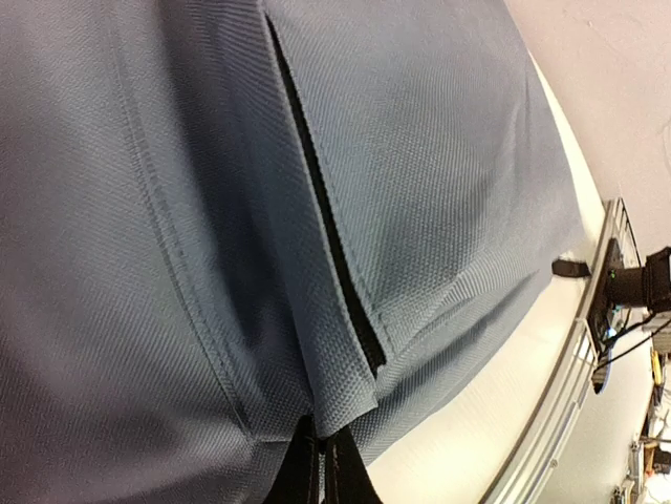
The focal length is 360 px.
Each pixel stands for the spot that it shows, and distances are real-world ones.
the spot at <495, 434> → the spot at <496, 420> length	14 millimetres
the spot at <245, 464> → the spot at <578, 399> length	454 millimetres
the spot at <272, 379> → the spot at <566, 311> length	424 millimetres
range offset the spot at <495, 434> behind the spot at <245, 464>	186 millimetres
